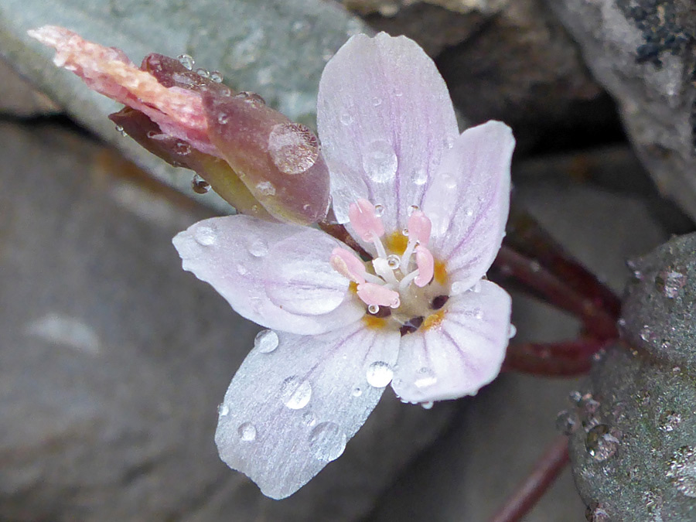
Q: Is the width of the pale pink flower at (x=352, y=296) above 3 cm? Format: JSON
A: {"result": false}
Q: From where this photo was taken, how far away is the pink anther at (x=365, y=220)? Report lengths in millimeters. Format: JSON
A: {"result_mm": 33}
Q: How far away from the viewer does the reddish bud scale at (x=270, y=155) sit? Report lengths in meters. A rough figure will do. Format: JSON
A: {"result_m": 0.03}
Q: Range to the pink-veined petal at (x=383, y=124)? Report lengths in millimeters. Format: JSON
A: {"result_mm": 32}
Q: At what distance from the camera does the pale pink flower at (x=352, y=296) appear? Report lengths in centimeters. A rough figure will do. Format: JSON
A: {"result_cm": 3}
